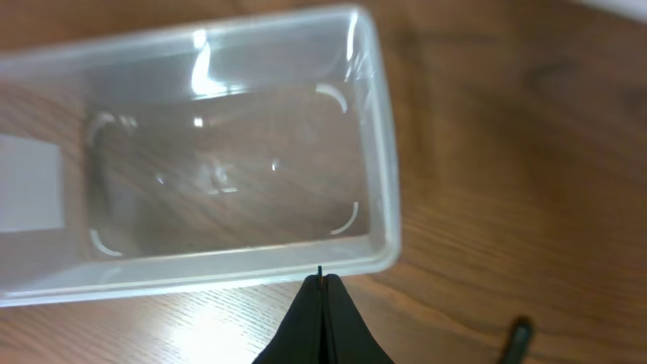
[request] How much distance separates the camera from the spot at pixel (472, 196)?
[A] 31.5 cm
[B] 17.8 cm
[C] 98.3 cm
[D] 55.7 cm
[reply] A
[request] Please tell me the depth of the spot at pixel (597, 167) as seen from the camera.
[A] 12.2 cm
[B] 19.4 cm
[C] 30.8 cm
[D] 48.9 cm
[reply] C
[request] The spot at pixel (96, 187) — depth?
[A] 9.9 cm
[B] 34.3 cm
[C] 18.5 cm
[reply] B
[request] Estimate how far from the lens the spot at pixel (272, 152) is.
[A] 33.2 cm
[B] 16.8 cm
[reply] A
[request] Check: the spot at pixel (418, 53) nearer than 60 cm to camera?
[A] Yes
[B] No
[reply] A
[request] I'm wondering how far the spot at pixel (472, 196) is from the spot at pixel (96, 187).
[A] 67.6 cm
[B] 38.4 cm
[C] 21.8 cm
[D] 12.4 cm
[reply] B
